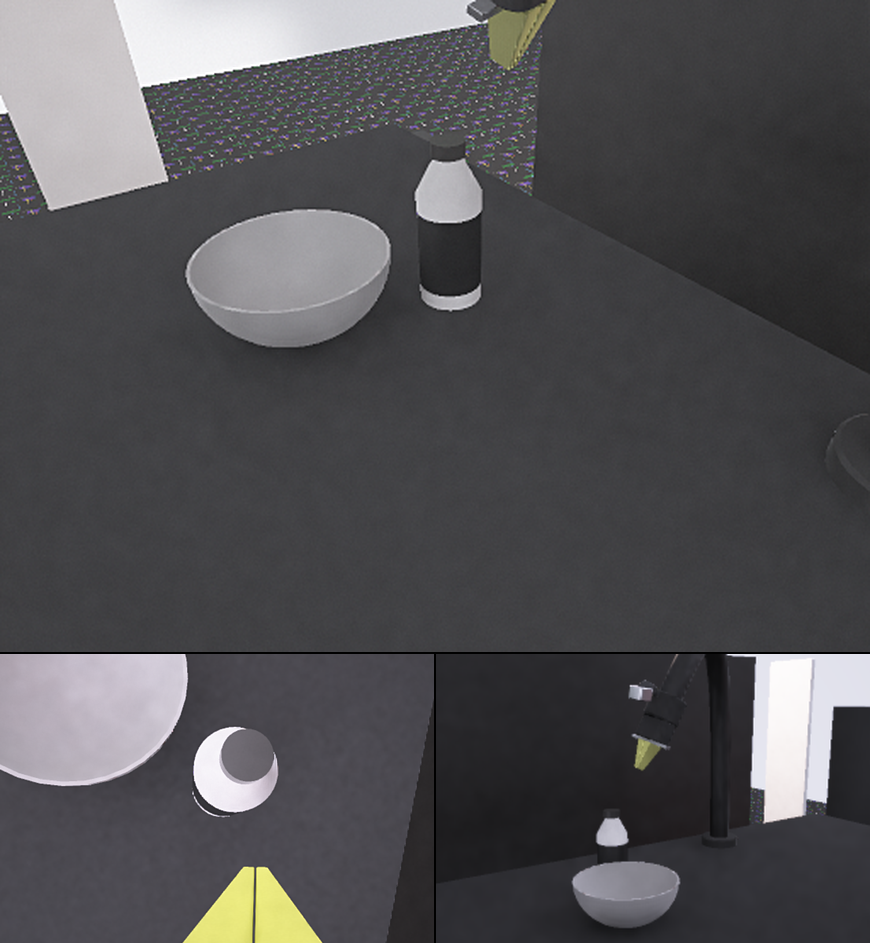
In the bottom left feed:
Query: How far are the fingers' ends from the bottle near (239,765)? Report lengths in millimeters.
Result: Around 92 mm to the bottle near (239,765).
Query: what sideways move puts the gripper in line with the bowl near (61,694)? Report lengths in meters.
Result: 0.176 m to the left to line up with the bowl near (61,694).
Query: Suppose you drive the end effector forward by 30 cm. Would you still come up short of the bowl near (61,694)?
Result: No.
